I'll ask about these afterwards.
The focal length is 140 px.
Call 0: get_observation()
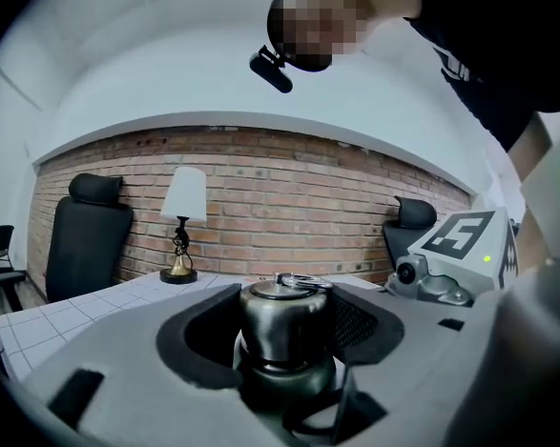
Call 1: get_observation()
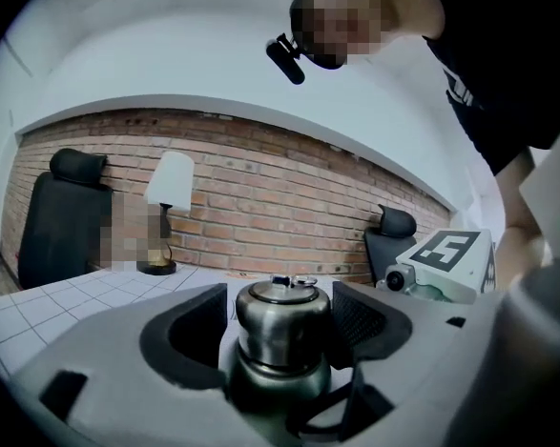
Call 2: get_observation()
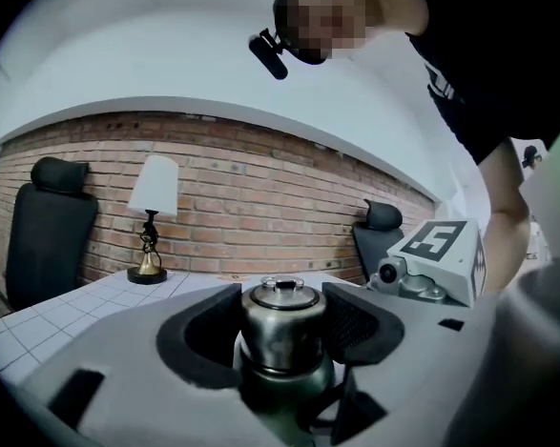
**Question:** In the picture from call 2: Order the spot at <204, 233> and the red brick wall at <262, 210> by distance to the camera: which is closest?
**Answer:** the spot at <204, 233>

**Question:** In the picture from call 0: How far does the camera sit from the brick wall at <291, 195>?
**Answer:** 63.5 centimetres

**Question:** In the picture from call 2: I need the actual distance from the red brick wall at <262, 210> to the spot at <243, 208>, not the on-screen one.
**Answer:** 8.3 centimetres

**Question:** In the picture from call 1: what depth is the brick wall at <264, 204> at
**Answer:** 61.1 centimetres

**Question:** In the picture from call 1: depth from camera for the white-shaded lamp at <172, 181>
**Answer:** 36.4 centimetres

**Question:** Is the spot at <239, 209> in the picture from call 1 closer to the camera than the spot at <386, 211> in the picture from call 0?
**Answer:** yes

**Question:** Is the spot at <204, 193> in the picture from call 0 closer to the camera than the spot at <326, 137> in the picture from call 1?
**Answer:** yes

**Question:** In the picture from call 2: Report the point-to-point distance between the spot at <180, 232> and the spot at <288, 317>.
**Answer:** 57.4 centimetres

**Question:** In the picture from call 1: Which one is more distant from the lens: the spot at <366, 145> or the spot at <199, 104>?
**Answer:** the spot at <366, 145>

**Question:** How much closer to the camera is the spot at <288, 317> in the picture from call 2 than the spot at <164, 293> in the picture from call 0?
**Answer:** 22.1 centimetres

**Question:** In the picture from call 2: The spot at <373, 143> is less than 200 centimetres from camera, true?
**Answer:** yes

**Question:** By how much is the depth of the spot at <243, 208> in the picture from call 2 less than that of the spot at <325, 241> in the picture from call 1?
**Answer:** 9.0 centimetres

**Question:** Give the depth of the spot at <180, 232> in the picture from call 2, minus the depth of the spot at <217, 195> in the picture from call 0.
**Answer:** -9.2 centimetres

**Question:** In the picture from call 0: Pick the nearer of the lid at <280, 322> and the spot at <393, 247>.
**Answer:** the lid at <280, 322>

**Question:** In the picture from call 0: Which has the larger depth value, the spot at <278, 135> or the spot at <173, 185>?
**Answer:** the spot at <278, 135>

